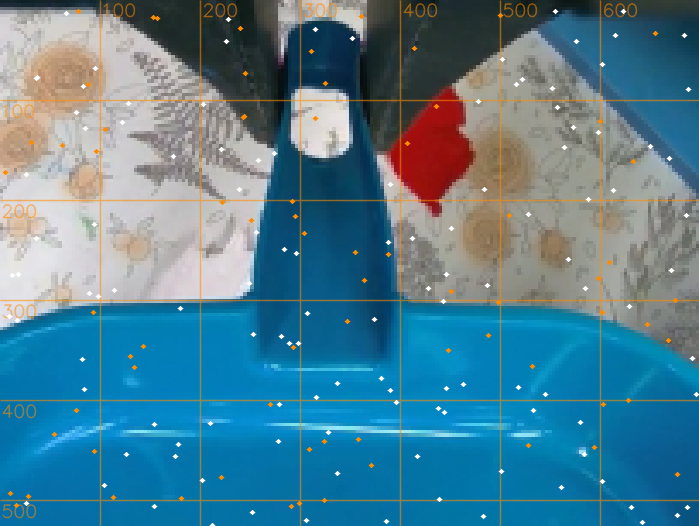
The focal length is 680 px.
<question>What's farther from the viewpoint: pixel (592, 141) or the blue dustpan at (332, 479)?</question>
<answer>Pixel (592, 141)</answer>
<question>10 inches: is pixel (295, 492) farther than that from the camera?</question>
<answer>No</answer>
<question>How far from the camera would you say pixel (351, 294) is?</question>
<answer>3.9 inches</answer>
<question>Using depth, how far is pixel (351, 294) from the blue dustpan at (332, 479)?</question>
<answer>1.2 inches</answer>
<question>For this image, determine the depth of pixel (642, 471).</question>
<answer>4.1 inches</answer>
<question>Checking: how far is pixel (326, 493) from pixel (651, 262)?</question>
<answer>12.9 inches</answer>
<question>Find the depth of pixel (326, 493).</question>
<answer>4.2 inches</answer>
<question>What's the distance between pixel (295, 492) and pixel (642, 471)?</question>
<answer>2.0 inches</answer>
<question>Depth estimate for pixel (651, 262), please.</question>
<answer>15.1 inches</answer>
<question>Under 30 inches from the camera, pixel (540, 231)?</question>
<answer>Yes</answer>
